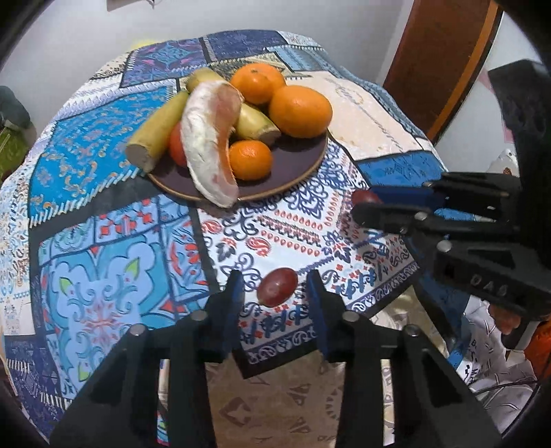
the surface at 268,333 range from camera:
4.6 in
the surface at 132,132 depth (from camera):
7.6 in
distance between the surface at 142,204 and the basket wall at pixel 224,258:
No basket wall visible
direct distance the dark brown plate at pixel 302,172–the surface at 240,69:
5.9 in
